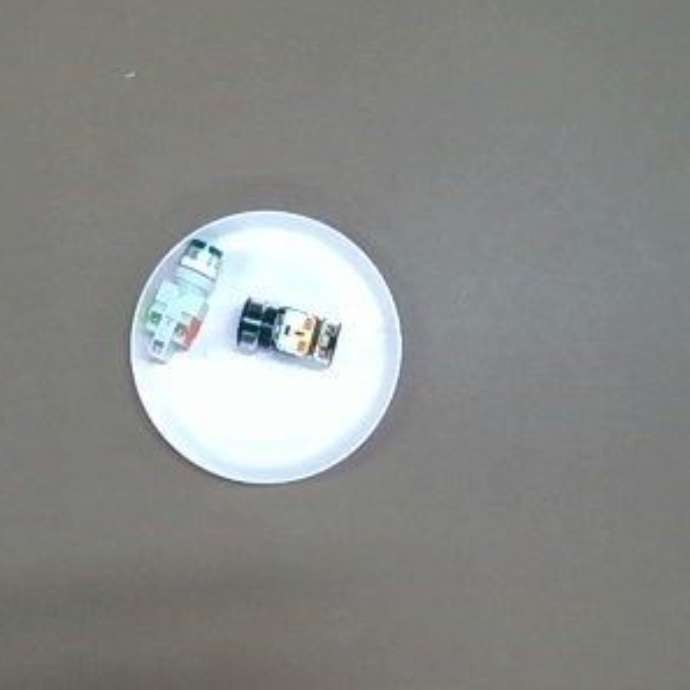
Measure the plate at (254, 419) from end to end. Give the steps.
Actual size ~ 18.6 cm
Endpoints: (266, 212), (266, 482)
Size in pixels = 482 - 212 = 270 px
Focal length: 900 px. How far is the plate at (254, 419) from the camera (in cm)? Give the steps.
Distance = focal length * actual size / size in pixels = 900 * 18.6 / 270 = 62.0 cm
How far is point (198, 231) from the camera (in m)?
0.61
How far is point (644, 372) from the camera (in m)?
0.62
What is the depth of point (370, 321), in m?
0.62
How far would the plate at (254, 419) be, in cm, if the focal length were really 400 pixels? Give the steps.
Distance = focal length * actual size / size in pixels = 400 * 18.6 / 270 = 27.6 cm
